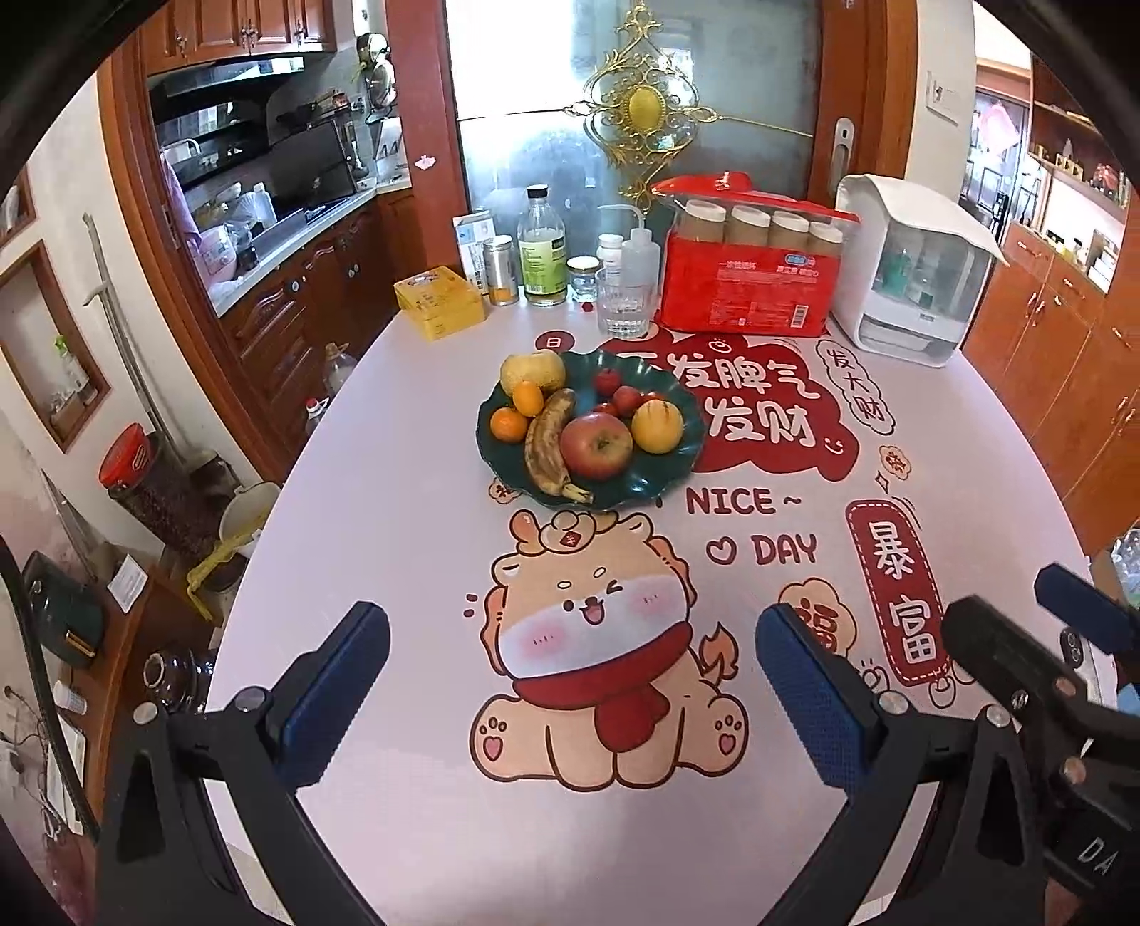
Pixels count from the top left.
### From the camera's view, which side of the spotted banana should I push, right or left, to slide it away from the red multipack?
Right.

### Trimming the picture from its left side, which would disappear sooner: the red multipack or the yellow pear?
The yellow pear.

